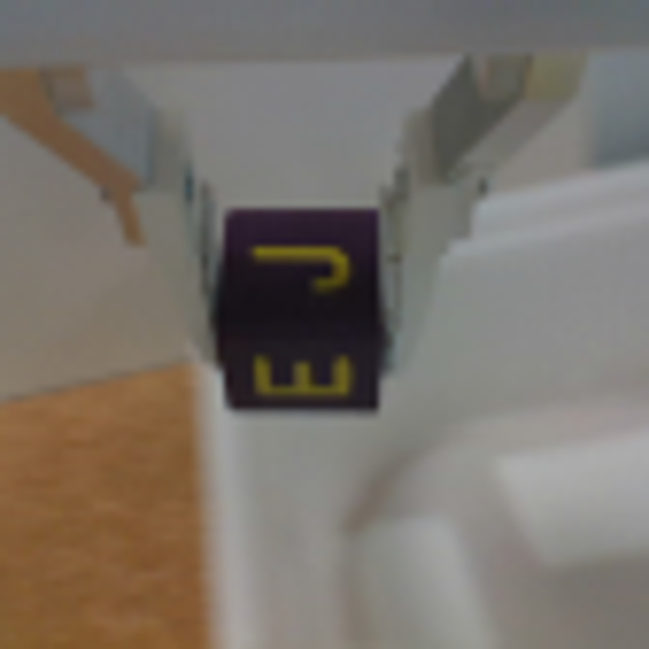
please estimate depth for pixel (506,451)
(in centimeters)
Pixel (506,451) sits about 35.0 centimeters away.
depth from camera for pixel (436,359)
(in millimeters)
The camera is 335 millimeters from pixel (436,359).
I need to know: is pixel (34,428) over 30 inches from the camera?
No
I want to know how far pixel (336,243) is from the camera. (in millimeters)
183 millimeters from the camera.
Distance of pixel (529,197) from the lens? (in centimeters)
Roughly 32.1 centimeters.
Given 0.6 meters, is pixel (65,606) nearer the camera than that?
Yes
